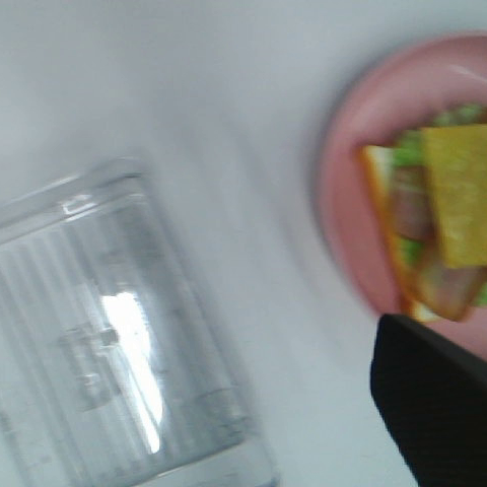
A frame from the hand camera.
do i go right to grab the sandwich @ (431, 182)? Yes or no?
yes
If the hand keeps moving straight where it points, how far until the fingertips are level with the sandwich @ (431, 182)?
17.7 cm from the fingertips.
